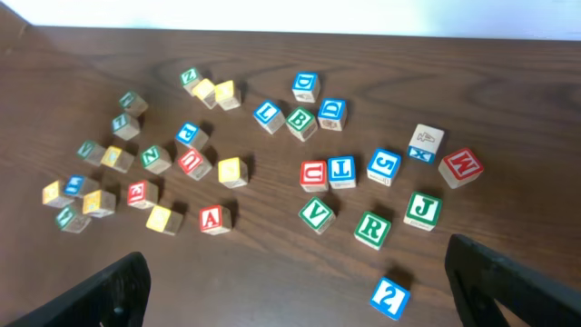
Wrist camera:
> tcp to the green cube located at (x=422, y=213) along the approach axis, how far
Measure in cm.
18.5 centimeters more.
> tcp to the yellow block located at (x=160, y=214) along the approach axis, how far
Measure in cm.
25.8 centimeters more.
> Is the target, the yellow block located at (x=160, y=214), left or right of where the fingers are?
Left!
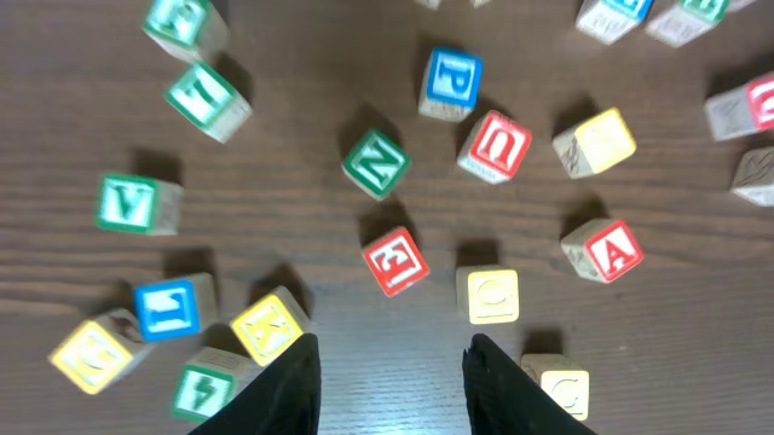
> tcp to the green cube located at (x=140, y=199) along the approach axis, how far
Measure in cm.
12.5 centimeters more.
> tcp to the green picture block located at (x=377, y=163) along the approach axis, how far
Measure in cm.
14.5 centimeters more.
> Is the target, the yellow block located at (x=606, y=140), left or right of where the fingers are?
Right!
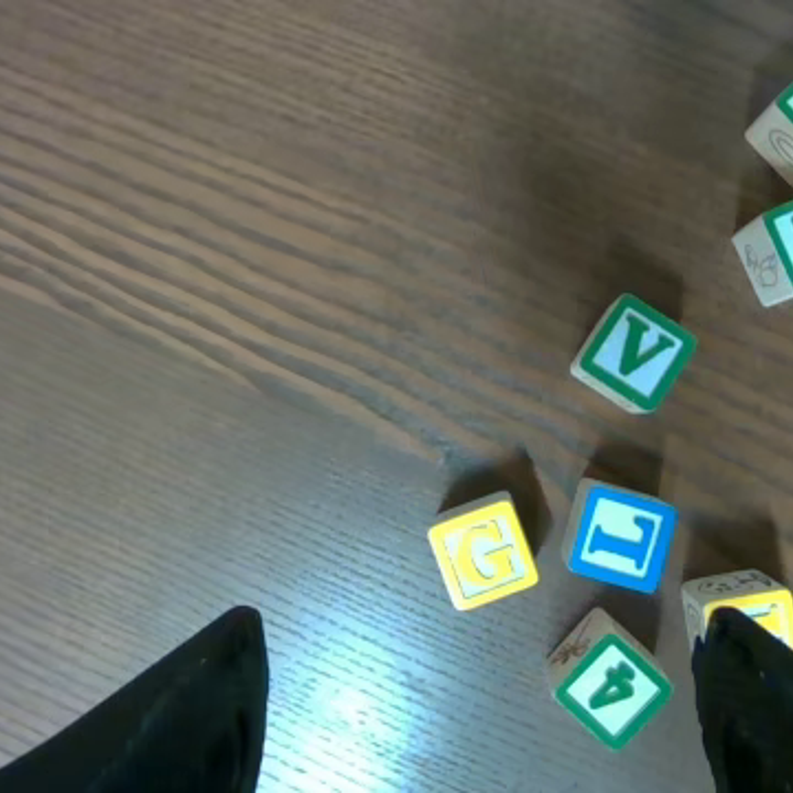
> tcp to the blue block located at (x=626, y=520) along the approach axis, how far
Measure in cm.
12.6 centimeters more.
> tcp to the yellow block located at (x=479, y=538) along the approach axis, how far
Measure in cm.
12.3 centimeters more.
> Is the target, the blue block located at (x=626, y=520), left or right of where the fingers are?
Right!
